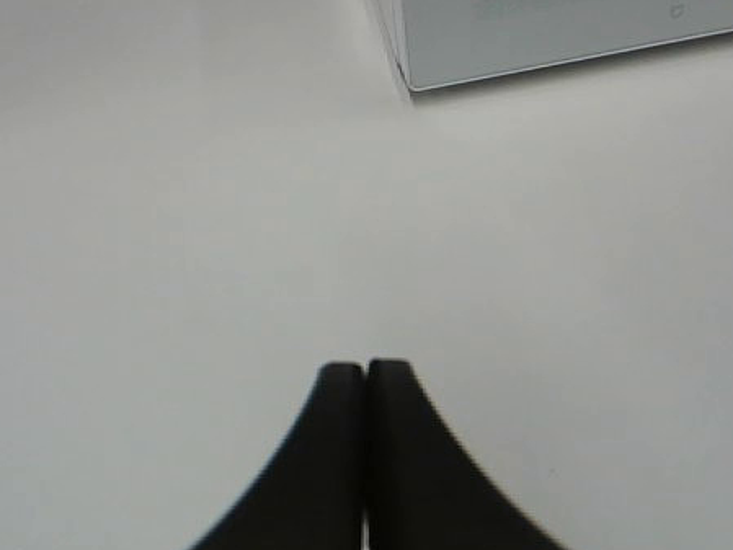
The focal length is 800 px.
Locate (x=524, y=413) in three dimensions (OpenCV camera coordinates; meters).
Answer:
(0.077, 0.067, 0.401)

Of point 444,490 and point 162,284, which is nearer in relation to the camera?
point 444,490

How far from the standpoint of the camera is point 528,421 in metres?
0.398

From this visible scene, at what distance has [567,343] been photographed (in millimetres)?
421

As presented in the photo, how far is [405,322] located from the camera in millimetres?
440

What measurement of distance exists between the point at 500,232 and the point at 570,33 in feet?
0.478

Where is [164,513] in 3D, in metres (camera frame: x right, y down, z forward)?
(-0.095, 0.111, 0.391)

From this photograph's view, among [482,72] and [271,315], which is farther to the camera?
[482,72]

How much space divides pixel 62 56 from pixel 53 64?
1.2 cm

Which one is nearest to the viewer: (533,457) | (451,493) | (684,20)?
(451,493)

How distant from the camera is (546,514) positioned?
0.371 metres

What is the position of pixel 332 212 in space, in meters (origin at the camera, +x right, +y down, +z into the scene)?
(-0.021, -0.038, 0.495)

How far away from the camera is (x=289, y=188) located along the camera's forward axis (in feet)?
1.678

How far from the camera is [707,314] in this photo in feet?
1.384

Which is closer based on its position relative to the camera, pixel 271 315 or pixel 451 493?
pixel 451 493

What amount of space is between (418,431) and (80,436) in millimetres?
364

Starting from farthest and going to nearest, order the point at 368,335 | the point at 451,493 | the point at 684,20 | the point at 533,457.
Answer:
the point at 684,20 > the point at 368,335 > the point at 533,457 > the point at 451,493

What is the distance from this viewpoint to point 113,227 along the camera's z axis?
508mm

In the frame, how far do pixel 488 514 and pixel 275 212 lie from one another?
430 mm

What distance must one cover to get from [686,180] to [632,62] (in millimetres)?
112

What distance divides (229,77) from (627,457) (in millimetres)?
381

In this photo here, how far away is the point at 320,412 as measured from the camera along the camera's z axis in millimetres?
101

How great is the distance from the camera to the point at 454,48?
507 millimetres
